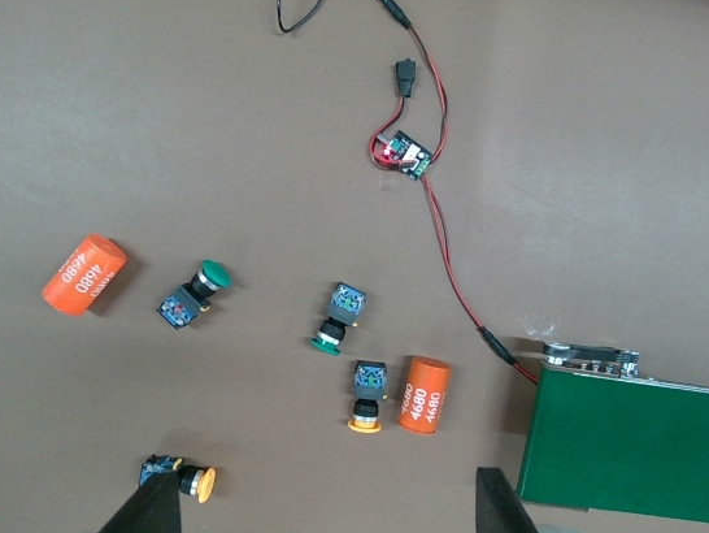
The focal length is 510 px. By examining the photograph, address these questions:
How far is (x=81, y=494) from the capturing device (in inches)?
23.28

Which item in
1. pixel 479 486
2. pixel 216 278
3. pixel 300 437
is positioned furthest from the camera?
pixel 300 437

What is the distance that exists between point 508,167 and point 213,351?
401mm

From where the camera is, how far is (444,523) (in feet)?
1.993

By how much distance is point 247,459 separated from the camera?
59.5 cm

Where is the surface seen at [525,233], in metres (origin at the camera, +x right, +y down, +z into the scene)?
(0.198, -0.038, 0.583)

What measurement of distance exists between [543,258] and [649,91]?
0.222 m

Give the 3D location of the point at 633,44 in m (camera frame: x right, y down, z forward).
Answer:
(0.314, -0.249, 0.569)

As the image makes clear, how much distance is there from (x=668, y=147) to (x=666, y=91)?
0.062 meters

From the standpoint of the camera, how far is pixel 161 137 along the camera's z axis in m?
0.564

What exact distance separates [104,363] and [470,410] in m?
0.436

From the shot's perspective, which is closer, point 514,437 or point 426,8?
point 426,8

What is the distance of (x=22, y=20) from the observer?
0.551 meters

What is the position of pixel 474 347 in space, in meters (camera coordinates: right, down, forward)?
(0.143, 0.097, 0.592)

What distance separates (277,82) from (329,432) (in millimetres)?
405

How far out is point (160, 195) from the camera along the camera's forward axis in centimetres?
56.9

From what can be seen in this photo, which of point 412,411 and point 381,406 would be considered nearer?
point 412,411

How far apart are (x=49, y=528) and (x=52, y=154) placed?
1.449 ft

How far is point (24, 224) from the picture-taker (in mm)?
568

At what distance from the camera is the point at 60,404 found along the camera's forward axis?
1.914 ft

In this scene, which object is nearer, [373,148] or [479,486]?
[479,486]

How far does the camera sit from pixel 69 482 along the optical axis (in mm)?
590

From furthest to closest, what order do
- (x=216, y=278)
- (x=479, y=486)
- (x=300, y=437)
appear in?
(x=300, y=437), (x=216, y=278), (x=479, y=486)
